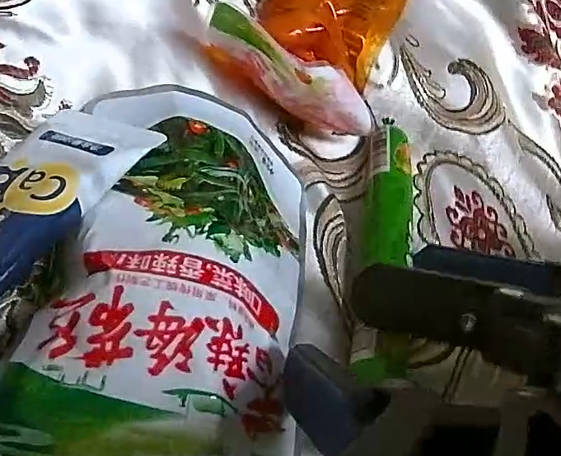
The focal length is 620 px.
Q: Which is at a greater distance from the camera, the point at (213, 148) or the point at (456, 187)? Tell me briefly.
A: It's the point at (456, 187).
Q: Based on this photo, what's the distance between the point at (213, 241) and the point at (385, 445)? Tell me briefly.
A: roughly 8.9 cm
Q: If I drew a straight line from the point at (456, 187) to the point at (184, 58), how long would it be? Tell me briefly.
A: About 12.8 cm apart.
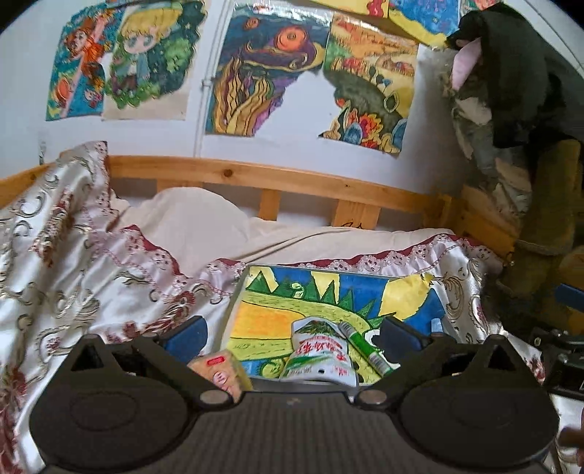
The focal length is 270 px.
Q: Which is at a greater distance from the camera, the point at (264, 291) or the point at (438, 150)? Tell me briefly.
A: It's the point at (438, 150).
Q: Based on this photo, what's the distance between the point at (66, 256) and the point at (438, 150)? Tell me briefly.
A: roughly 94.2 cm
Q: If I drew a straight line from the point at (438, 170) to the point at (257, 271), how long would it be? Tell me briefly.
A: About 61.3 cm apart.
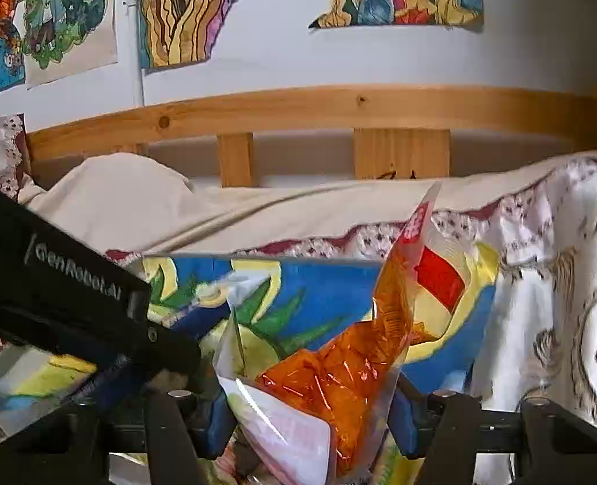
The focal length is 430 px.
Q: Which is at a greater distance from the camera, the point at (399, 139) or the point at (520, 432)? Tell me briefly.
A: It's the point at (399, 139).
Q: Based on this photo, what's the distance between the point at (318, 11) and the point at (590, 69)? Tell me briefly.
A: roughly 38.4 cm
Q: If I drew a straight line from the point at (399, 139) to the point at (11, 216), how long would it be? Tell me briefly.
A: About 47.2 cm apart.
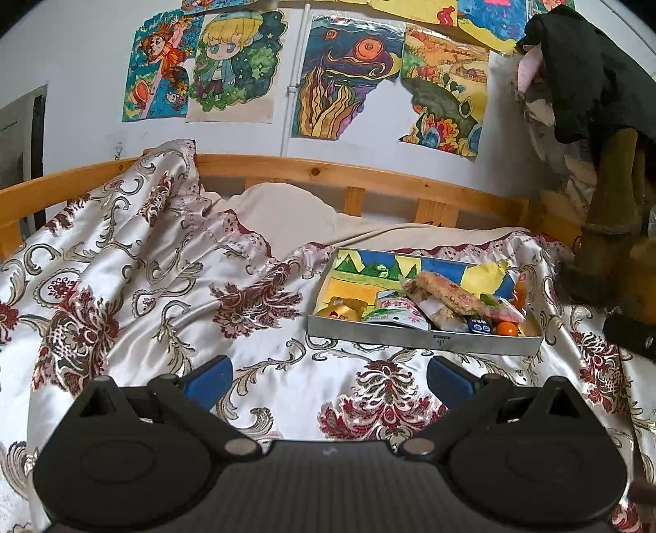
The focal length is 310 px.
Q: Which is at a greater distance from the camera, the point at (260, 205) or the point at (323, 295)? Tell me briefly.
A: It's the point at (260, 205).
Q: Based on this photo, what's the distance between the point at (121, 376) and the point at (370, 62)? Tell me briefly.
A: roughly 85.6 cm
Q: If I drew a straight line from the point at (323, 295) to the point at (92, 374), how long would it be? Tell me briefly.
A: About 36.3 cm apart.
